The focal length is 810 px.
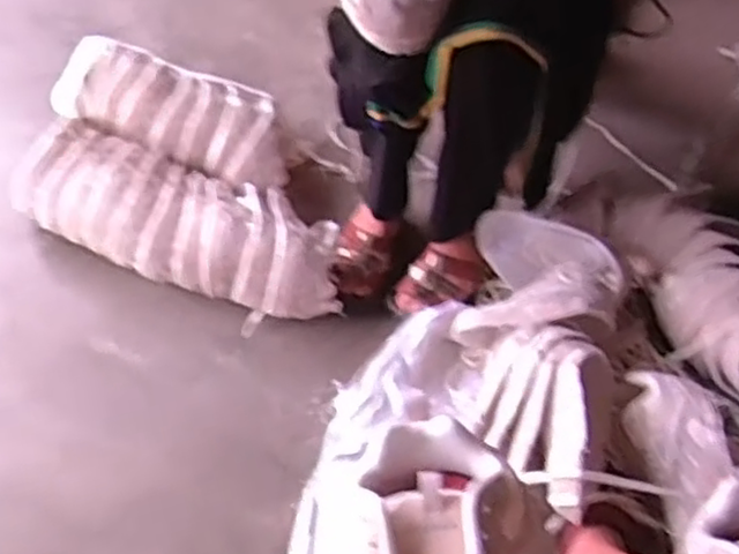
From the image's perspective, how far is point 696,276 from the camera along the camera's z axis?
1196mm

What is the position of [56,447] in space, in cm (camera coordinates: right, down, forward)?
(-41.4, 22.5, 109.4)

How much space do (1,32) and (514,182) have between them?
46.90 inches

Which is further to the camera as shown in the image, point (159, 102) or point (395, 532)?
point (159, 102)

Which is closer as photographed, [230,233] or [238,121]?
[230,233]

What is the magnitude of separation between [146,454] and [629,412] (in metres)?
0.64

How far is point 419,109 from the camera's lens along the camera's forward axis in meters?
1.05

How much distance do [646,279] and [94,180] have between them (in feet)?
2.84

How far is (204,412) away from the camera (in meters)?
1.14

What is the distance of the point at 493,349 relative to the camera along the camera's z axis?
115.1 cm

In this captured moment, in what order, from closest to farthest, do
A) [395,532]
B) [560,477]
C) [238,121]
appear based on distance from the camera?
[395,532]
[560,477]
[238,121]

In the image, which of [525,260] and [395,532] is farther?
[525,260]

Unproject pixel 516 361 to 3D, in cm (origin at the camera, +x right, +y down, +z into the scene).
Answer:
(19.6, 11.3, 107.0)

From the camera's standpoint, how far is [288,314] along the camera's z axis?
1218mm

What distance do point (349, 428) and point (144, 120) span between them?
64.2cm

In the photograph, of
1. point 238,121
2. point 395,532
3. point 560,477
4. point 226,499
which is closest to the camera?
point 395,532

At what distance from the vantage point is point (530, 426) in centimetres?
100.8

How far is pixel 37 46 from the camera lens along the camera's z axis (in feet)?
5.70

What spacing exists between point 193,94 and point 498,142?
560 mm

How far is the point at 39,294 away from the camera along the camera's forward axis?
1280mm

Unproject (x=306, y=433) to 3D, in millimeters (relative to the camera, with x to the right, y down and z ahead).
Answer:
(-88, 219, 1142)

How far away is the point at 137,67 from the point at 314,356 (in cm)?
58.5

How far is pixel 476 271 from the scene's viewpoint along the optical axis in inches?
51.50
